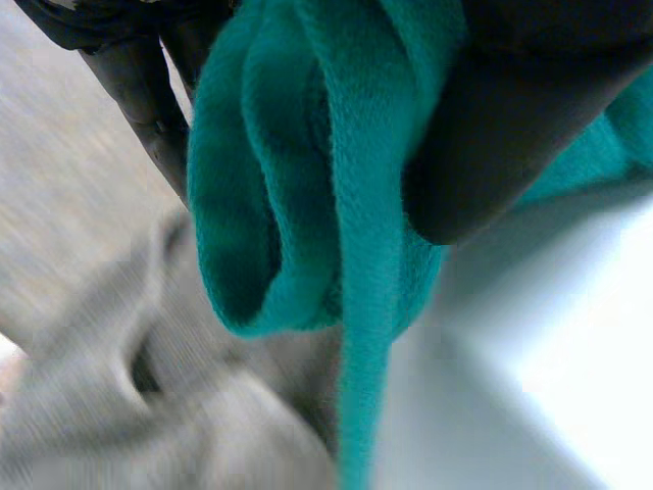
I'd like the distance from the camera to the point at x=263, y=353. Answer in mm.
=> Roughly 227 millimetres.
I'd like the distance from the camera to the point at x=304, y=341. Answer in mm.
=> Roughly 230 millimetres.
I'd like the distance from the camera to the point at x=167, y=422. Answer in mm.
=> Roughly 212 millimetres.
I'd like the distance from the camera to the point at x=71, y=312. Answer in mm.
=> Roughly 248 millimetres.
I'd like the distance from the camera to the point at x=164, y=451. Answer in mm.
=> Roughly 203 millimetres.
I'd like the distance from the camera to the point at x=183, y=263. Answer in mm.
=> Roughly 256 millimetres.
